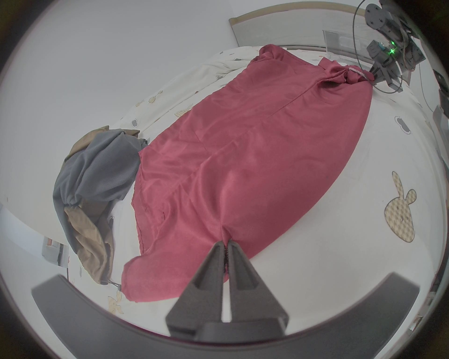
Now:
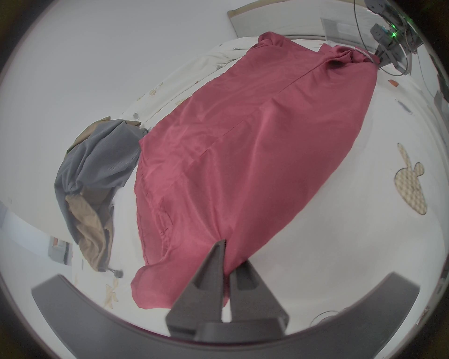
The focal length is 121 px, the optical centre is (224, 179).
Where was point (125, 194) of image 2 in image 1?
[125, 209]
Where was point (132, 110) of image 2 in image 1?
[130, 116]
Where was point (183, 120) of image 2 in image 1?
[183, 136]
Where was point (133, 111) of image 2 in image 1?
[132, 118]
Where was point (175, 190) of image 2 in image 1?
[177, 215]
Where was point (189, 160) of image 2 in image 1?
[190, 185]
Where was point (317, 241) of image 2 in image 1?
[307, 270]
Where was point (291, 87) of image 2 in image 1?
[292, 110]
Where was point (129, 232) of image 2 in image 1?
[131, 249]
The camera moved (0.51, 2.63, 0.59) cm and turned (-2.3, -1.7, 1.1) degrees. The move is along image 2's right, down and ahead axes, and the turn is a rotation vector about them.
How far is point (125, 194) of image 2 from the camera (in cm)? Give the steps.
Match in image 1: (125, 209)
Lens distortion: too large to triangulate
Depth by eye ~ 20.8 cm
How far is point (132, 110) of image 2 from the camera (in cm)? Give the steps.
Match in image 1: (130, 116)
Lens distortion: too large to triangulate
Depth by eye ~ 47.4 cm
